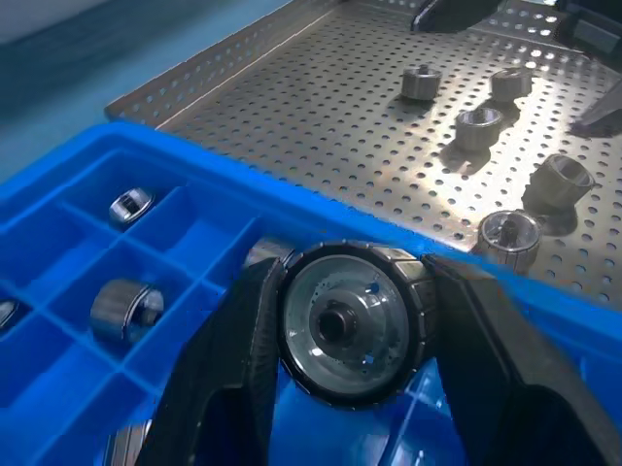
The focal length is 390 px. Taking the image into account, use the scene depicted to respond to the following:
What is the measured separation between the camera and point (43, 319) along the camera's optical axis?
0.184m

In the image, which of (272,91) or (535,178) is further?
(272,91)

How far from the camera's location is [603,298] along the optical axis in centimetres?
22.7

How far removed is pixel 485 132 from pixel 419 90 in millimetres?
81

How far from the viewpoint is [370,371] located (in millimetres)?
88

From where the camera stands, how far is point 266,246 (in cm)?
20.4

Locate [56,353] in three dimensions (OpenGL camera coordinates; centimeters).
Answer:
(-13.0, -6.1, -19.2)

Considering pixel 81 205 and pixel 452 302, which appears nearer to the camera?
pixel 452 302

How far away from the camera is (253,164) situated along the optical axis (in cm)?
31.5

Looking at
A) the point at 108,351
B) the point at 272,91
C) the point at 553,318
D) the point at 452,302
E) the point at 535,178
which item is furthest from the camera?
the point at 272,91

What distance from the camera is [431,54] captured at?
434 mm

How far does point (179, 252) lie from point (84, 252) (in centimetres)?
5.8

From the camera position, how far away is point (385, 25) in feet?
1.589

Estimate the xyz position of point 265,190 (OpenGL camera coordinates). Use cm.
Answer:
(-2.4, 2.3, -20.5)

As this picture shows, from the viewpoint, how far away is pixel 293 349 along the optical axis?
0.303 ft

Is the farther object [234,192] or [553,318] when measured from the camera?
[234,192]

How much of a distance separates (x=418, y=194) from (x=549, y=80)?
0.783 feet

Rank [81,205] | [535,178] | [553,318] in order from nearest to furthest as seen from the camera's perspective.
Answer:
[553,318], [81,205], [535,178]

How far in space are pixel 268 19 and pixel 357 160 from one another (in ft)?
0.768

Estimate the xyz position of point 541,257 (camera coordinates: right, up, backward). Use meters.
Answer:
(0.150, -0.015, -0.246)

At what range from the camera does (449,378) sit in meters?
0.083

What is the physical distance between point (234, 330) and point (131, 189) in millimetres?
215

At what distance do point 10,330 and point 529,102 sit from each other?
0.440 meters
